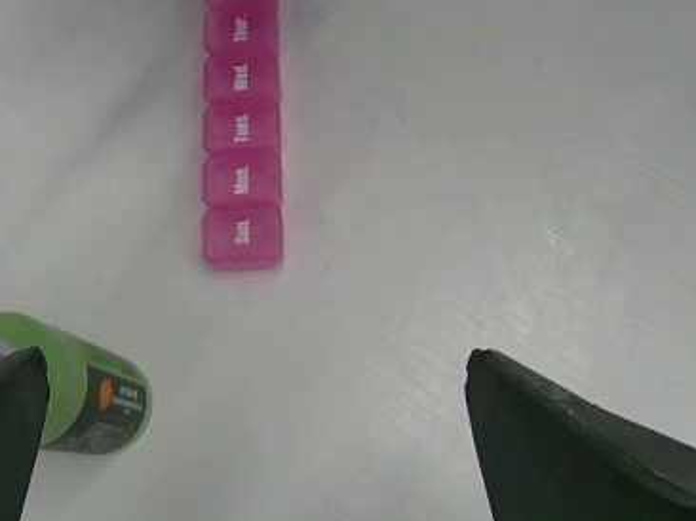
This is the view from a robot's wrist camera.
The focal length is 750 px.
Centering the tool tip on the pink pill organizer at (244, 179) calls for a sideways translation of 0.8 centimetres to the left.
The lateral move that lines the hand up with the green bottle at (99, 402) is 6.4 centimetres to the left.
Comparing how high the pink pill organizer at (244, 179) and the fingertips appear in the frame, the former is higher.
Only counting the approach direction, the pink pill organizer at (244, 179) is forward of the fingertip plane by 18.7 centimetres.
